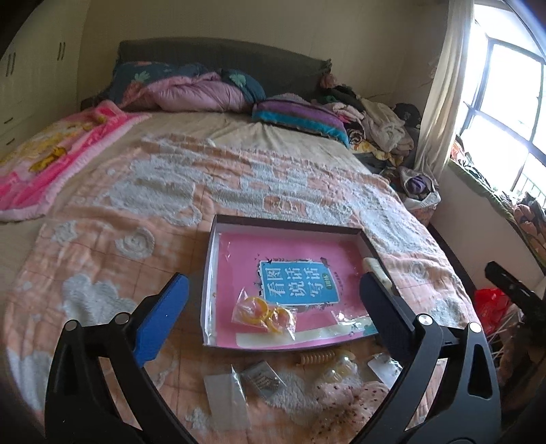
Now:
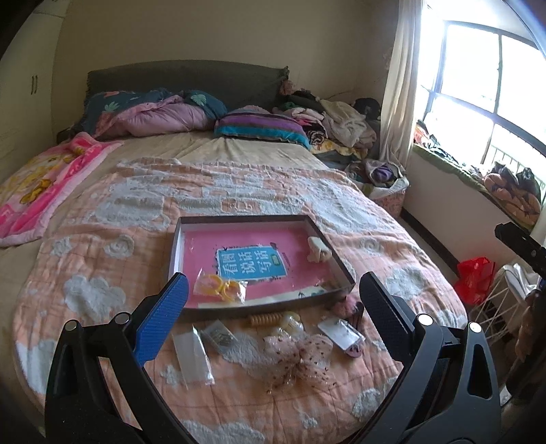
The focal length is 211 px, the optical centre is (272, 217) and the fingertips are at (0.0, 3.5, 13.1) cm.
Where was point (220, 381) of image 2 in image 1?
[258, 428]
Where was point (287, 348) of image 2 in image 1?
[342, 396]
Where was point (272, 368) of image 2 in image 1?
[320, 415]
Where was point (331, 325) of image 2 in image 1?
[381, 364]
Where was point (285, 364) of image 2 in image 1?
[335, 412]
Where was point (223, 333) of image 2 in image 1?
[269, 376]
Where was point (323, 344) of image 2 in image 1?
[380, 391]
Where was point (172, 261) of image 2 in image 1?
[206, 273]
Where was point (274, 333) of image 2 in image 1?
[325, 374]
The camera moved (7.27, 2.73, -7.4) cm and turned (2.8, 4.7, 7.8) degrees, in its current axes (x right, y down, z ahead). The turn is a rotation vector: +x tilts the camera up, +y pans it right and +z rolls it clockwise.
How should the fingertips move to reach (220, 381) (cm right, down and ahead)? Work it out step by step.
Same point in image 1: (258, 428)
Lens distortion: too large to triangulate
Depth ≈ 20.3 cm
Right of the camera ≈ -6.6 cm
Down from the camera ≈ 21.0 cm
From the fingertips = (right, down, depth) − fingertips = (-6.6, 21.0, 20.3) − (0.0, 3.5, 13.1) = (-6.6, 17.5, 7.2) cm
Between the fingers? no
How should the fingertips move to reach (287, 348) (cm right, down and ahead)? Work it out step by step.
Same point in image 1: (342, 396)
Lens distortion: too large to triangulate
Depth ≈ 22.9 cm
Right of the camera ≈ 1.9 cm
Down from the camera ≈ 16.6 cm
From the fingertips = (right, down, depth) − fingertips = (1.9, 16.6, 22.9) − (0.0, 3.5, 13.1) = (1.9, 13.1, 9.8) cm
Between the fingers? no
